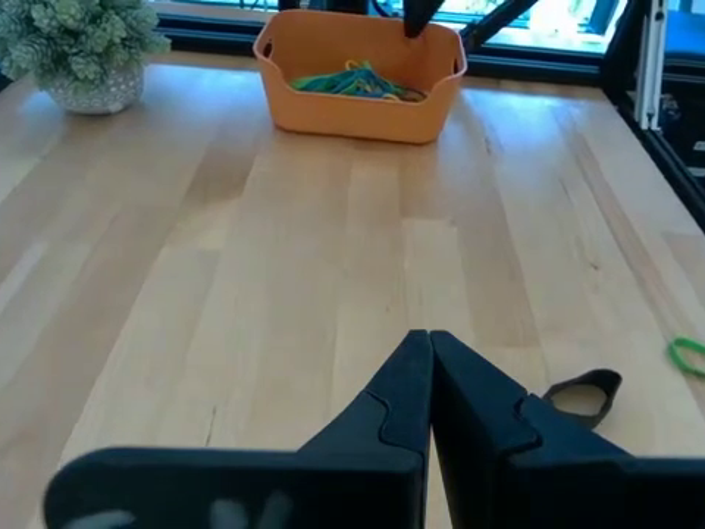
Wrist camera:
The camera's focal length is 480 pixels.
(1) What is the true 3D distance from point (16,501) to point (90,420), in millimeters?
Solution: approx. 47 mm
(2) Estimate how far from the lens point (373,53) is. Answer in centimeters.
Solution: approx. 55.1 cm
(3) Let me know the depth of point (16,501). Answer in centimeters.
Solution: approx. 23.8 cm
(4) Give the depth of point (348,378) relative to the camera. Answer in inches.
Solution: approx. 11.7 in
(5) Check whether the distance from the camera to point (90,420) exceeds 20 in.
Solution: no
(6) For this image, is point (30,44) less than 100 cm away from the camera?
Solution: yes
